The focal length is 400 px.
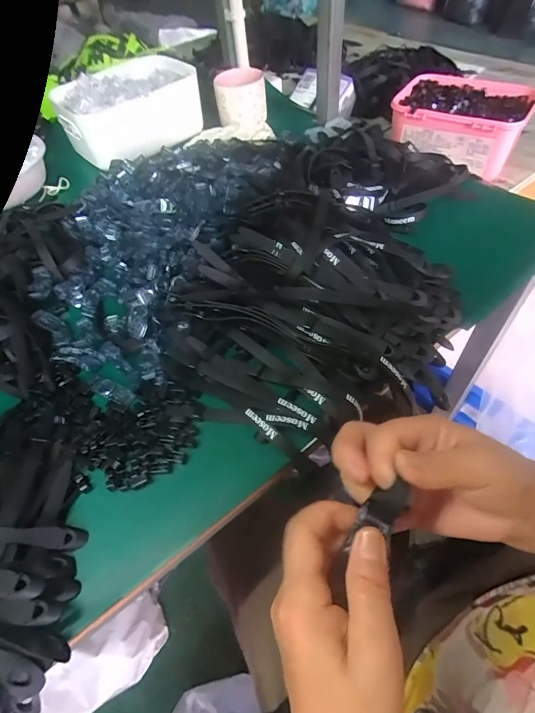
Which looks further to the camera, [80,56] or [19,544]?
[80,56]

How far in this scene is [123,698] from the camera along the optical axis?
2.585 feet

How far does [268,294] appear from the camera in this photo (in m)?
0.422

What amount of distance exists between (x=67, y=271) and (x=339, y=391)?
1.242 feet

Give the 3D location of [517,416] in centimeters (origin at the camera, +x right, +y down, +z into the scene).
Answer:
(50.6, 12.1, 80.4)

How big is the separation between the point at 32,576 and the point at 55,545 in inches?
1.00

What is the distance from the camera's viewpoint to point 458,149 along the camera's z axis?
669mm

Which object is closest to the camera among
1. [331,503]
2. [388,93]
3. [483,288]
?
[331,503]

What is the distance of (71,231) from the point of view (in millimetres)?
537

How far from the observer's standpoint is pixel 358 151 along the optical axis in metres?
0.598

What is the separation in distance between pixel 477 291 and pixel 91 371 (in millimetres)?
429

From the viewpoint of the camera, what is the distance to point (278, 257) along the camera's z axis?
16.74 inches

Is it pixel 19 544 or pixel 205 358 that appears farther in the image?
pixel 205 358

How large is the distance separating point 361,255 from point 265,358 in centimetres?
15.3

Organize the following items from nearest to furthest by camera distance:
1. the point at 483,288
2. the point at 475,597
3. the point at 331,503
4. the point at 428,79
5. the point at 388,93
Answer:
the point at 331,503, the point at 475,597, the point at 483,288, the point at 428,79, the point at 388,93

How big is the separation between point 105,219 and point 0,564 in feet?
1.405

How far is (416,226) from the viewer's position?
0.514 metres

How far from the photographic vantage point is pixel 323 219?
1.430 ft

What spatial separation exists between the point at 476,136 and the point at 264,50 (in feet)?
2.900

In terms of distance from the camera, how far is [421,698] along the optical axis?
30.5 centimetres

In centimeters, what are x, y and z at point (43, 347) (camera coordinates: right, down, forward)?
(-24.4, -0.9, 43.4)

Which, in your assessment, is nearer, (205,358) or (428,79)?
(205,358)

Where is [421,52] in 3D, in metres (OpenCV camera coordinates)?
(0.384, -0.756, 0.989)
